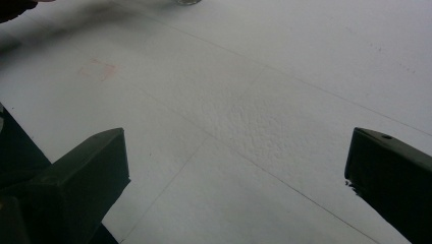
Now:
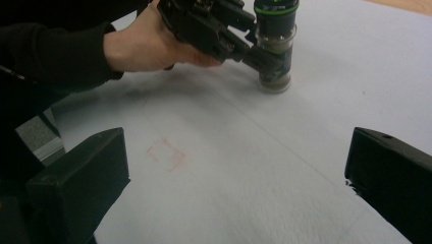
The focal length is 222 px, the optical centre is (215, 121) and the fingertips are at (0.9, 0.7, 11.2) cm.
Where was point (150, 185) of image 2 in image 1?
[85, 95]
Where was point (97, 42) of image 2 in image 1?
out of view
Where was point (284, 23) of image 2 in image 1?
out of view
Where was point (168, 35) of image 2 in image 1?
out of view
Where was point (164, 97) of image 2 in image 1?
[90, 27]
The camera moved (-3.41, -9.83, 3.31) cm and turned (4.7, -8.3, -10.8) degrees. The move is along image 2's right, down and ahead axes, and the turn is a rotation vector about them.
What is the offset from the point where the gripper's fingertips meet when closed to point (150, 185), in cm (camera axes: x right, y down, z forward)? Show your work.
Match in image 1: (85, 95)
Lens distortion: small
Without the rotation = (85, 95) rotated by (-4.7, 8.3, 10.8) degrees = (131, 95)
Disparity in y = 95 - 185 = -90 px
Pixels from centre = 95 - 121 = -26 px
Depth = (focal length * move down - pixels from centre * move ahead) / disparity = (222 * (-9.83) - (-26) * 3.31) / (-90) = (-2182.26 - (-86.06)) / (-90) = -2096.2 / (-90) = 23.3 cm
Right of the camera = (x - centre x) * depth / focal length = (150 - 215) * 23.3 / 222 = -6.8 cm
Down from the camera = (y - centre y) * depth / focal length = (185 - 121) * 23.3 / 222 = 6.7 cm
Offset = (right, down, depth) - fingertips = (-6.8, 6.7, 23.3) - (0.9, 0.7, 11.2) = (-7.7, 6.0, 12.1) cm
Would the fingertips close on that exact spot? no
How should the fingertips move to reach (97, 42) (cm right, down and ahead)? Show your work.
Match in image 1: out of view, so can't triangulate
Depth by eye ≈ 24.5 cm
Right of the camera ≈ -13.2 cm
Down from the camera ≈ -8.9 cm
Offset = (right, down, depth) - fingertips = (-13.2, -8.9, 24.5) - (0.9, 0.7, 11.2) = (-14.1, -9.6, 13.3) cm
Would the fingertips close on that exact spot? no
